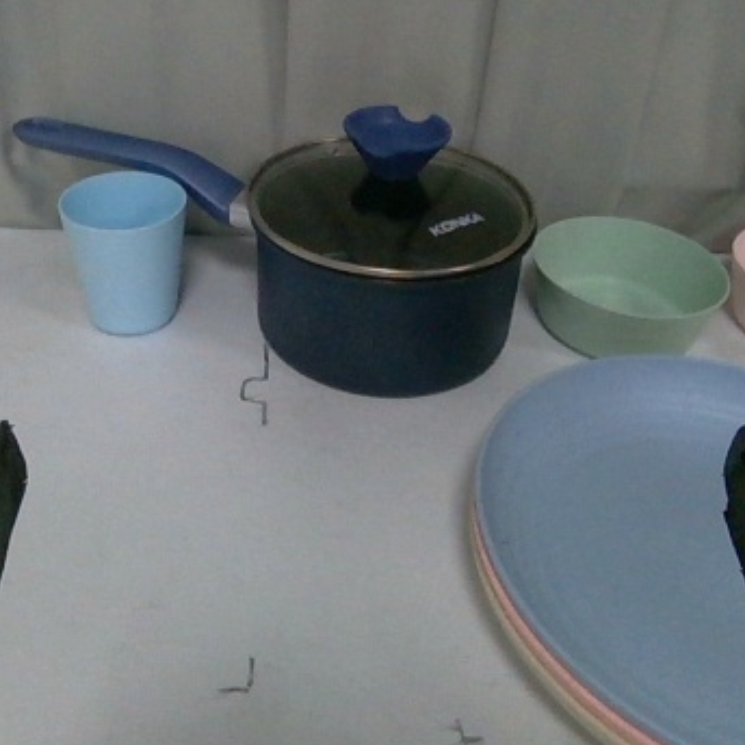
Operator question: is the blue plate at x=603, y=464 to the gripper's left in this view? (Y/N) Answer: N
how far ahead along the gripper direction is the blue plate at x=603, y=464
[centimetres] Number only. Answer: 24.7
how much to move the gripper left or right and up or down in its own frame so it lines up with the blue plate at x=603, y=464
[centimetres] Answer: right by 15.7 and down by 24.5
